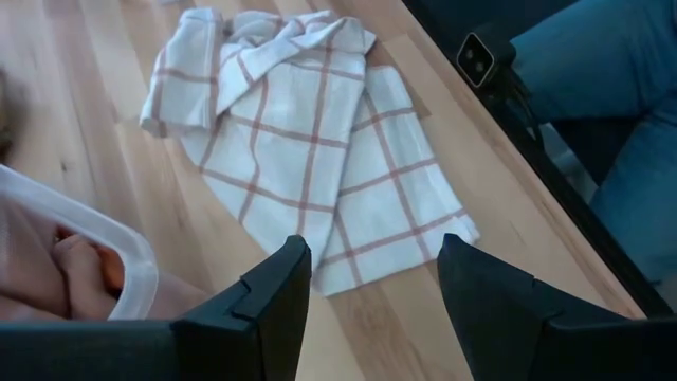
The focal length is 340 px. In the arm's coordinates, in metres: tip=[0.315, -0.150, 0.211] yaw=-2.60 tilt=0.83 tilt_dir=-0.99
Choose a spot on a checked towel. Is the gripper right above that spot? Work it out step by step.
Checked towel: pixel (307, 138)
Where the gripper would land: (366, 327)
Gap right in the picture ~ -0.055 m
Gap up in the picture ~ 0.182 m
Picture right, in the arm's axes = (cos(yaw), sin(yaw)) = (cos(-2.60), sin(-2.60)) = (-0.857, -0.516)
Picture up, in the arm's axes = (-sin(yaw), cos(yaw)) = (0.516, -0.857)
Move = gap right * picture right + gap up * picture up = -0.055 * (-0.857, -0.516) + 0.182 * (0.516, -0.857) = (0.141, -0.128) m
Goal = tip + move = (0.315, -0.150) + (0.141, -0.128) = (0.456, -0.278) m
Length of the move = sqrt(0.141**2 + (-0.128)**2) = 0.190 m
Lined up (within 0.02 m)? 0.190 >= 0.02, so no
